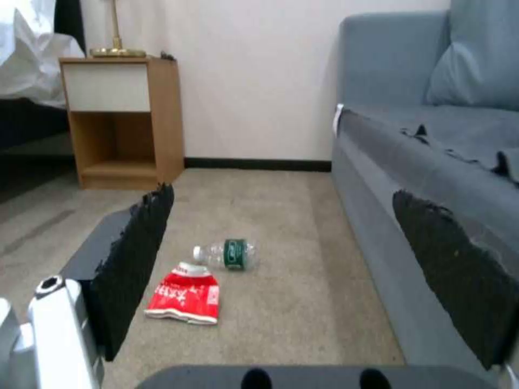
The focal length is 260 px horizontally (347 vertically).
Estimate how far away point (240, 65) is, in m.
1.39
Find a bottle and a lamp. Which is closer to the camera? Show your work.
Bottle: at (235, 254), depth ≈ 72.7 cm
Lamp: at (105, 52), depth ≈ 112.5 cm
Depths: 72.7 < 112.5
Closer: bottle
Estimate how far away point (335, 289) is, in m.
0.69
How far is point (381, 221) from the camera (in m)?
0.57
